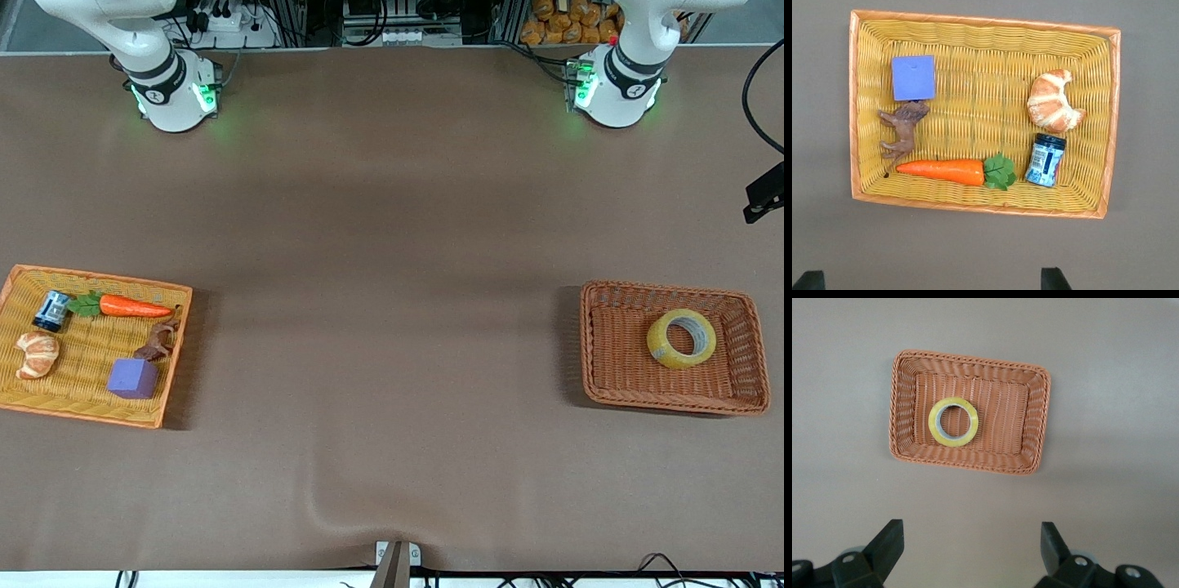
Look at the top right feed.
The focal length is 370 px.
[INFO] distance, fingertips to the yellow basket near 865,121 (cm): 42
